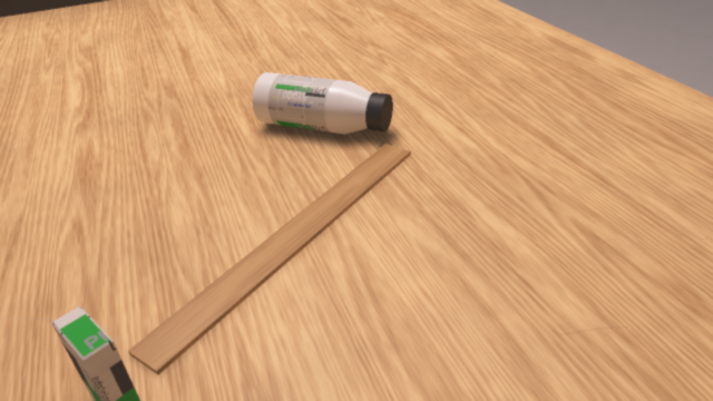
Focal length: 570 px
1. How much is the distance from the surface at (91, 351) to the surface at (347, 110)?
approximately 11 in
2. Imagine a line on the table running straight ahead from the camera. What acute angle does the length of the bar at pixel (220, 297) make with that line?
approximately 38°
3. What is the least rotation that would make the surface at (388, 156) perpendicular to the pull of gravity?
approximately 0°
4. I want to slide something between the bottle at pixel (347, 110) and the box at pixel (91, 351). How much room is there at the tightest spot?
approximately 10 in
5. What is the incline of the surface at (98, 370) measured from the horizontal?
approximately 90°
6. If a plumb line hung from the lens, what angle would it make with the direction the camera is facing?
approximately 55°
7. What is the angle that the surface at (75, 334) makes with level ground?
approximately 0°
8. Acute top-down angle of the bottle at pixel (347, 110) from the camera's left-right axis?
approximately 22°
